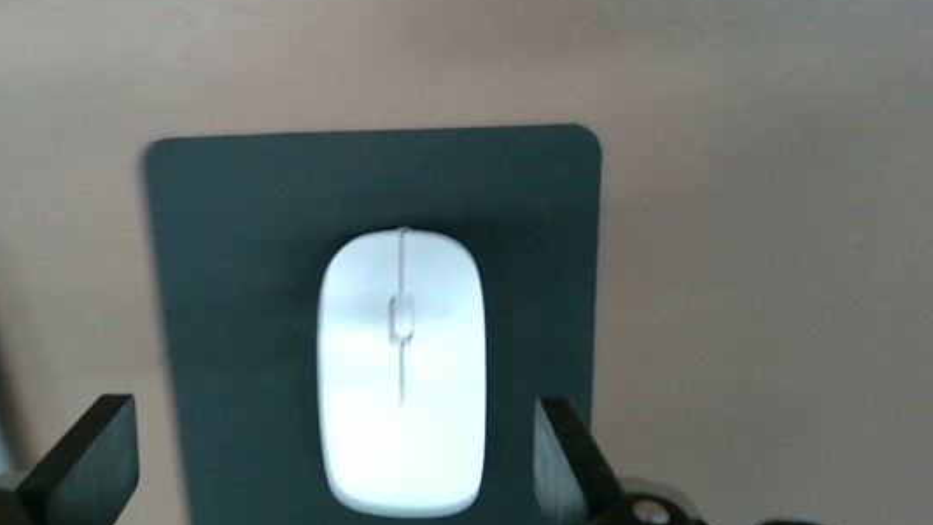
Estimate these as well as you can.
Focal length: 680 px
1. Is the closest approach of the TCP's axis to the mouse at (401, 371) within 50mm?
Yep.
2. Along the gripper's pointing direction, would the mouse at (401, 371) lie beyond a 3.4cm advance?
Yep.
